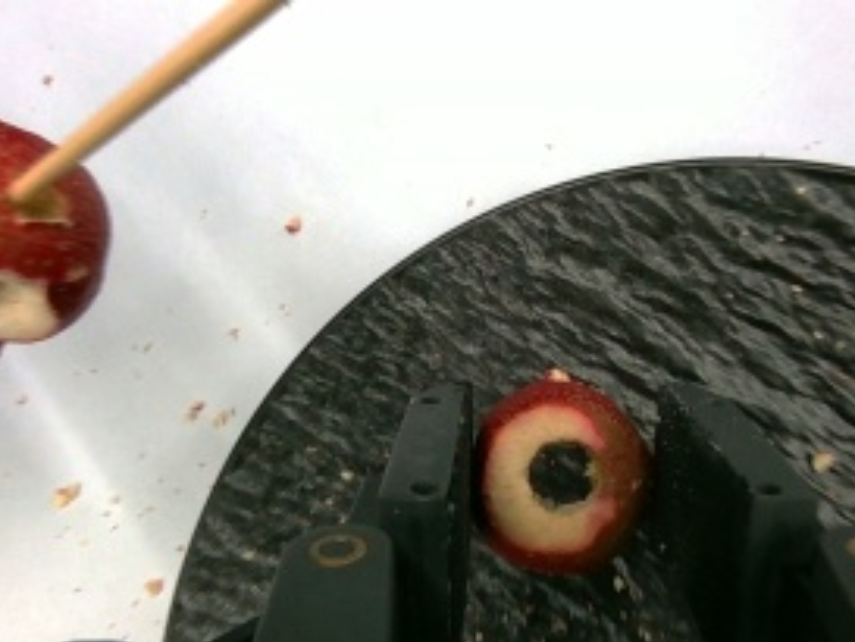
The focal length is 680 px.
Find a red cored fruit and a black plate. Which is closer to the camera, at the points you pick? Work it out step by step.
Red cored fruit: pixel (565, 455), depth ≈ 9.6 cm
Black plate: pixel (662, 274), depth ≈ 13.5 cm
Compare the depths: 9.6 < 13.5
Closer: red cored fruit
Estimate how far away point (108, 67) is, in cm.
20.6
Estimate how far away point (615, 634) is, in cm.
13.2
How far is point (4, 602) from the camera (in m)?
0.17
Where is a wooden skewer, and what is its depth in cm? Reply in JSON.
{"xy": [39, 180], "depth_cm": 8.5}
